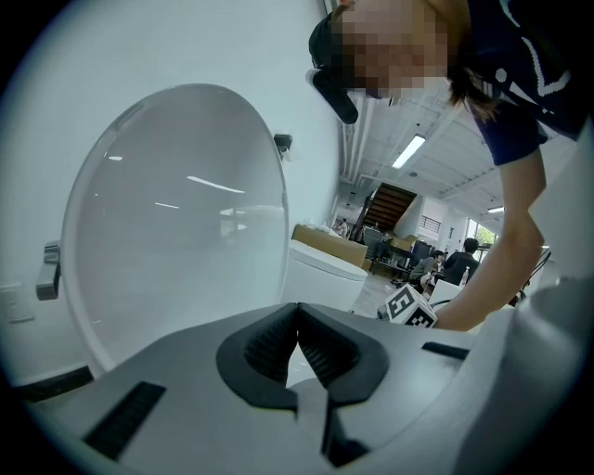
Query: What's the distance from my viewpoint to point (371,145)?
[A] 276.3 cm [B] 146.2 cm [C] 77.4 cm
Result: A
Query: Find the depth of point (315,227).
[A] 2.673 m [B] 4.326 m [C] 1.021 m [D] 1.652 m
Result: D
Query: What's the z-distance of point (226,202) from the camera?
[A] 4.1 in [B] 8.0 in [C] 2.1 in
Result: B
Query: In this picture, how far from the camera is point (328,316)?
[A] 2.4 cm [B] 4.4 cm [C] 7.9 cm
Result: C
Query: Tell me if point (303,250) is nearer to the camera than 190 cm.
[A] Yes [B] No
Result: A
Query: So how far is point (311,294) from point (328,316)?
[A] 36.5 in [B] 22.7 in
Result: A
